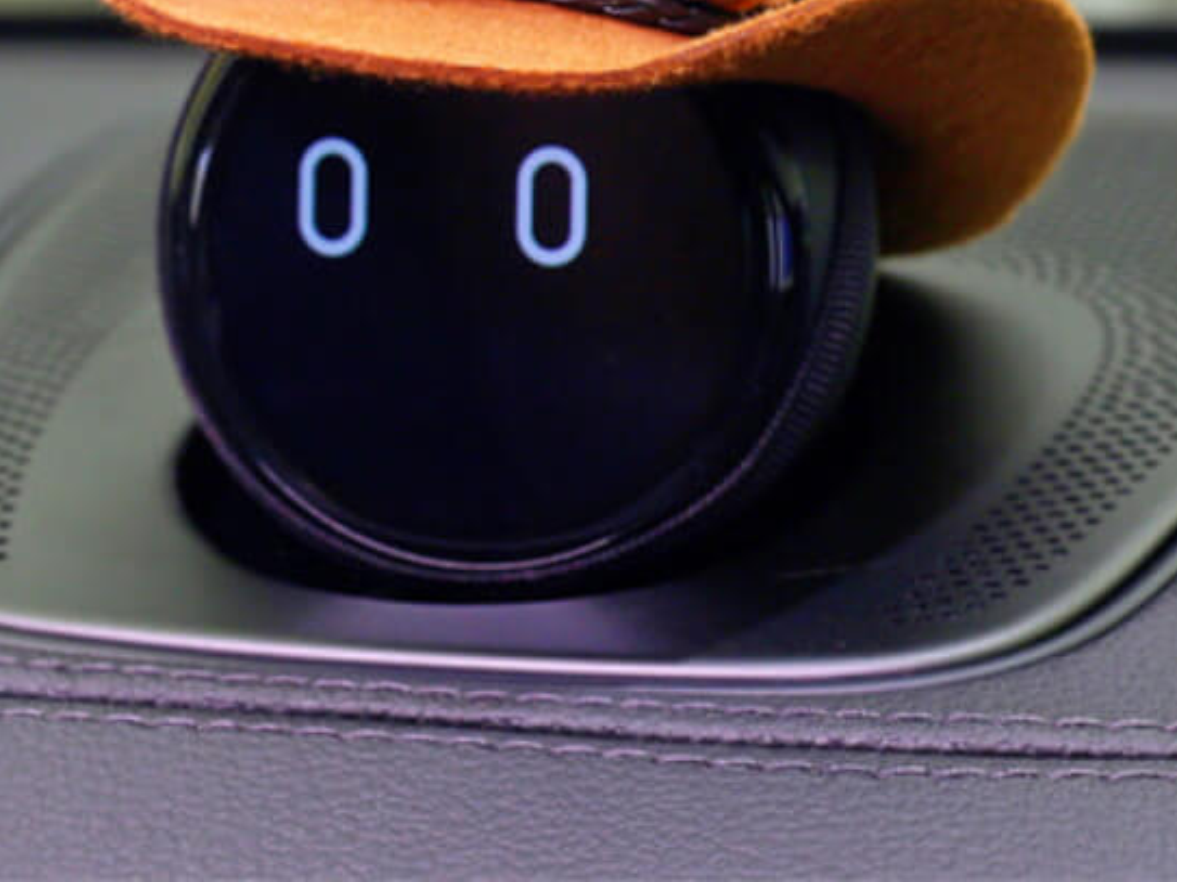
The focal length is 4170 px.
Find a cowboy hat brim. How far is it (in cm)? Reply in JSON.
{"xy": [861, 44], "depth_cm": 45.7}
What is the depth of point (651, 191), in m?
0.47
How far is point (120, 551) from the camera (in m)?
0.50
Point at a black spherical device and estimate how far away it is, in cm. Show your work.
Pixel: (512, 313)
Edges: (167, 313), (863, 313)
Size in the image = 863 - 167 = 696 px
Physical size ≈ 7.9 cm
Depth = focal length * physical size / size in the image = 4170 * 7.9 / 696 = 47.3 cm
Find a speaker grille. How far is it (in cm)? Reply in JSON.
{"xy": [876, 532], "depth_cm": 49.0}
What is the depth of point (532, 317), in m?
0.47
